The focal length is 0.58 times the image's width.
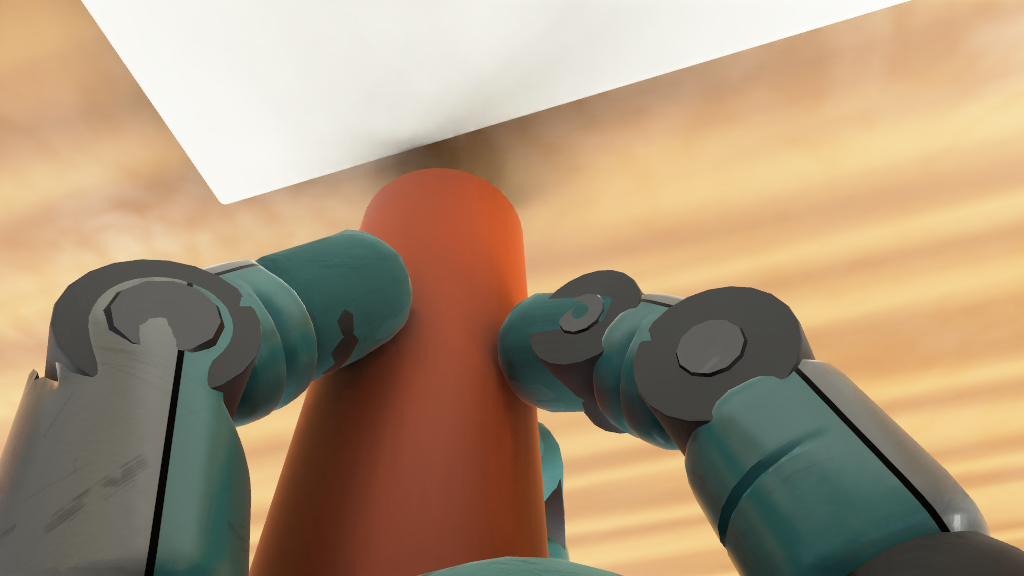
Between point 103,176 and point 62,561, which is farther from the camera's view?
point 103,176

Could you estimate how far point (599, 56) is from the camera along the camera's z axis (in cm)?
16.1

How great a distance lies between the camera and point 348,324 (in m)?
0.10

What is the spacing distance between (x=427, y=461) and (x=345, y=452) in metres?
0.01

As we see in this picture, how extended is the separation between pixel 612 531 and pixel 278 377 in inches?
11.58

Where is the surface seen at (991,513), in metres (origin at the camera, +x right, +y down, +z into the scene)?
(0.268, 0.126, 0.336)

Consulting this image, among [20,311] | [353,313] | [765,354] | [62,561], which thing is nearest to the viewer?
[62,561]

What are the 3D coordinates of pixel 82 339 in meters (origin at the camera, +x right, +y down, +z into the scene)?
(-0.048, 0.006, 0.067)

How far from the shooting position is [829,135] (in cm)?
19.3

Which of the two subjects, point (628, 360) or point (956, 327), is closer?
point (628, 360)

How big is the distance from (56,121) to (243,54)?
0.241ft

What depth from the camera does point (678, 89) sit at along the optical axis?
0.600 ft

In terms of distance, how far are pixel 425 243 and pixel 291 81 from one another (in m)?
0.07

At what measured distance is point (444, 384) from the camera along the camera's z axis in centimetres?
10.3

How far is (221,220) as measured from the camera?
0.21 meters

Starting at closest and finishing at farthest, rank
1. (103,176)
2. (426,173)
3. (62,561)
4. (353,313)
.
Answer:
(62,561) → (353,313) → (426,173) → (103,176)

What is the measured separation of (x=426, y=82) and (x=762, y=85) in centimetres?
10.2

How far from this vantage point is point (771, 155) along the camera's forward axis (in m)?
0.20

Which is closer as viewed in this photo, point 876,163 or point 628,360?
point 628,360

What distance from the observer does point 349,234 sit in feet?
0.35

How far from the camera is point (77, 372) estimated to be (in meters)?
0.07

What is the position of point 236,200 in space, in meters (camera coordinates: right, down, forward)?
(-0.085, -0.027, 0.185)

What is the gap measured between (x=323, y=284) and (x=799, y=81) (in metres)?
0.16
